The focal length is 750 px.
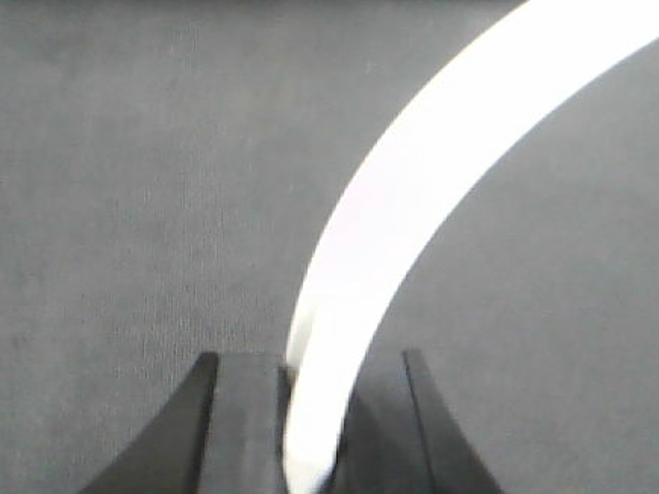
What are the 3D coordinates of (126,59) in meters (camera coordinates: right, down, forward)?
(-0.196, -0.180, 0.704)

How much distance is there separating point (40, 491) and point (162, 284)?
0.152 meters

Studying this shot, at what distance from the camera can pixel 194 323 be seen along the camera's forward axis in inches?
18.71

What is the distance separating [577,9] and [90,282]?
1.456 ft

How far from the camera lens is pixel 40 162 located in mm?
578

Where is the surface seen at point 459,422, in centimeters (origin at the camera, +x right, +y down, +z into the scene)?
(7.4, 9.9, 44.2)

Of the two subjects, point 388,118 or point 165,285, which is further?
point 388,118

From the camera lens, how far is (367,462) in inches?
3.46

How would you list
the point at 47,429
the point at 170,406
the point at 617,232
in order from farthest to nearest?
the point at 617,232
the point at 47,429
the point at 170,406

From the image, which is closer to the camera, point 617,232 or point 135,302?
point 135,302

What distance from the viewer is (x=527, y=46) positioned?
0.307 feet

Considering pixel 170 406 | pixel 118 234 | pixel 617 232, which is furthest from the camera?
pixel 617 232

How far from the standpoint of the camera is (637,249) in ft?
1.882

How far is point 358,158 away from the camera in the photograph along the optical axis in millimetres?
627

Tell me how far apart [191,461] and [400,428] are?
1.00 inches

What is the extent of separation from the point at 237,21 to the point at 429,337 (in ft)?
1.472

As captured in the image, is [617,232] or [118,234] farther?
[617,232]

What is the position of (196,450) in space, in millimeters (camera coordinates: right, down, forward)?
(-16, 24, 89)

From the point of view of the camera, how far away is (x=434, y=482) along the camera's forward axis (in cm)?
8.5

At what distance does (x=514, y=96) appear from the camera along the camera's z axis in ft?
0.305

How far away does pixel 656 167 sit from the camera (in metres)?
0.658

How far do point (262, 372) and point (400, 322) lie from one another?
0.393 m

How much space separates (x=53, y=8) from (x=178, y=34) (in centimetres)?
14.0
